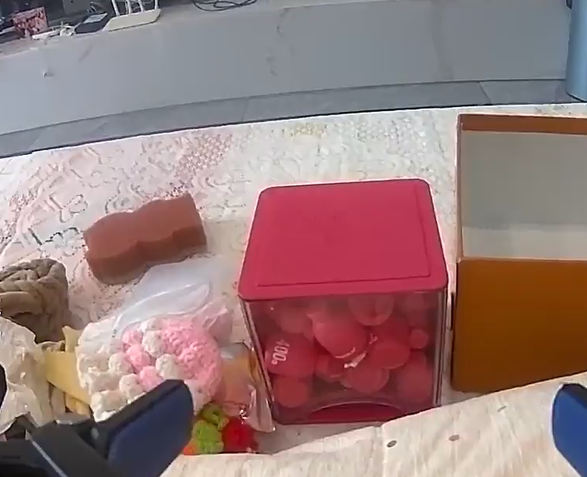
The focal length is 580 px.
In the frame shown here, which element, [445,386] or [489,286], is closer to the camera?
[489,286]

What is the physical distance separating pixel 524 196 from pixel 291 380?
28.5cm

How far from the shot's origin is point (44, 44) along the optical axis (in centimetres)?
187.5

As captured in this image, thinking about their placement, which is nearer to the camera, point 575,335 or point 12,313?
point 575,335

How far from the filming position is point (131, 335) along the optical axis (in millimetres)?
378

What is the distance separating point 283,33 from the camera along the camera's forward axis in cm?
181.4

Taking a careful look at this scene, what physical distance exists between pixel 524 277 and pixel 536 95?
1.672 m

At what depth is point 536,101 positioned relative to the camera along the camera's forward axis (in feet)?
5.650

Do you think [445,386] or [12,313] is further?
[12,313]

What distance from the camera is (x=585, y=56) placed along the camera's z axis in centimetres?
161.6

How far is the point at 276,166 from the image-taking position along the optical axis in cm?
67.9

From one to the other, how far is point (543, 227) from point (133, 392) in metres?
0.391

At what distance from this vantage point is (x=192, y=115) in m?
1.902

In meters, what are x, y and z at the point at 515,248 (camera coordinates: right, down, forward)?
(0.198, 0.008, 0.498)

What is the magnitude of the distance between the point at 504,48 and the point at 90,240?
5.417 feet

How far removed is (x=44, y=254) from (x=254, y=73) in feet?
4.661

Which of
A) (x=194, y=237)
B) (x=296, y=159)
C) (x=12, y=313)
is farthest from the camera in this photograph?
(x=296, y=159)

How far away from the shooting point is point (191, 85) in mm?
1926

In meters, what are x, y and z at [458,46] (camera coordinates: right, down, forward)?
(0.528, -0.638, 1.800)

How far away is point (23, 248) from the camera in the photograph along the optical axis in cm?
61.6

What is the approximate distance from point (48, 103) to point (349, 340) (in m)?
1.954

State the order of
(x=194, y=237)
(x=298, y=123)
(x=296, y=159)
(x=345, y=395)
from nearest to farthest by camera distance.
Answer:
(x=345, y=395), (x=194, y=237), (x=296, y=159), (x=298, y=123)

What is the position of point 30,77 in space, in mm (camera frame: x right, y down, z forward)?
(-966, -576, 1910)
